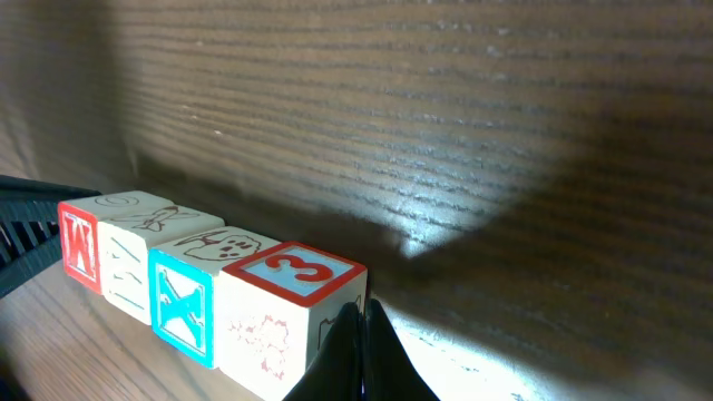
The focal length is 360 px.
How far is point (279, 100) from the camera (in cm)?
11.3
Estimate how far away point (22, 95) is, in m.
0.21
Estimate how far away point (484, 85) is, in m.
0.08
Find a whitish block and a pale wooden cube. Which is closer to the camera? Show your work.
Whitish block: at (82, 212), depth ≈ 12.6 cm
Pale wooden cube: at (285, 289), depth ≈ 8.8 cm
Compare the depths: 8.8 < 12.6
Closer to the camera: pale wooden cube
